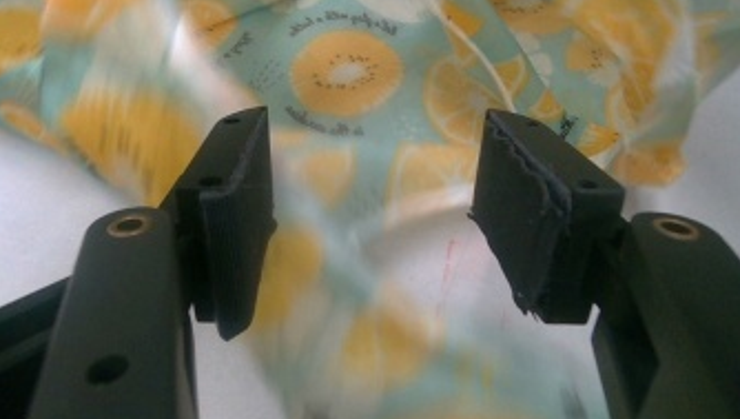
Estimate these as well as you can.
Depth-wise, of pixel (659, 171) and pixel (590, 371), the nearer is pixel (590, 371).
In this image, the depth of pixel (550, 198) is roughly 3in.
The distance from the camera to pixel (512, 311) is 7in.
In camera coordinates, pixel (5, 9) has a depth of 7in.
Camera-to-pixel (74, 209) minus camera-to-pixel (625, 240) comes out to 4in.
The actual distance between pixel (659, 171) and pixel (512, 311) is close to 3in.
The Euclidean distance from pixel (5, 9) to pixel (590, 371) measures 10in.
